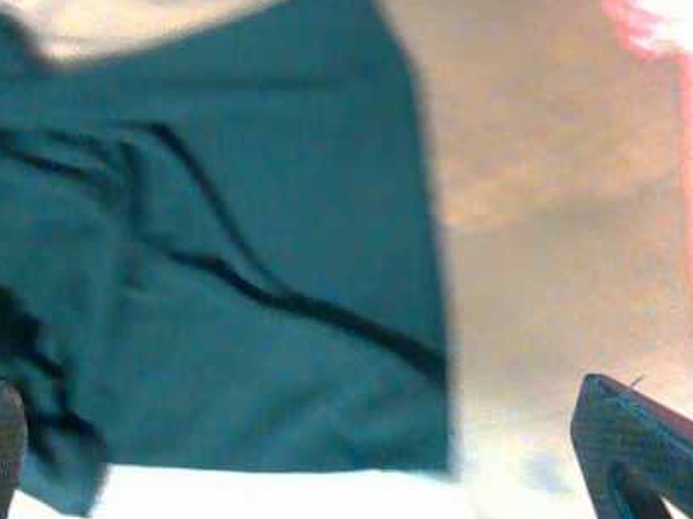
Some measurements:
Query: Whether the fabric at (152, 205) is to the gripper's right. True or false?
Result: false
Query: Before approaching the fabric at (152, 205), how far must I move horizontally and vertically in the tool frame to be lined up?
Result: left by 4.7 in, down by 4.3 in
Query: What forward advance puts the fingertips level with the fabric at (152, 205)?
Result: roughly 13.9 in
